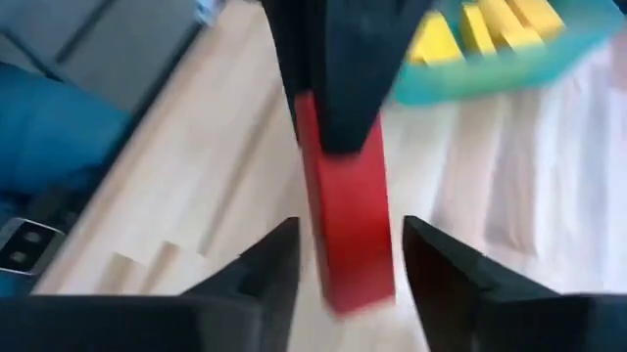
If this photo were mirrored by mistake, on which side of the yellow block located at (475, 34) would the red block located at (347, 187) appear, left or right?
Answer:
right
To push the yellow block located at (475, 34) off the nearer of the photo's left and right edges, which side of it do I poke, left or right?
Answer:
left
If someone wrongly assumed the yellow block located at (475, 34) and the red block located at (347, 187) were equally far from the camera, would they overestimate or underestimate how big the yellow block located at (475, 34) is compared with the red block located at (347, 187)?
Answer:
underestimate
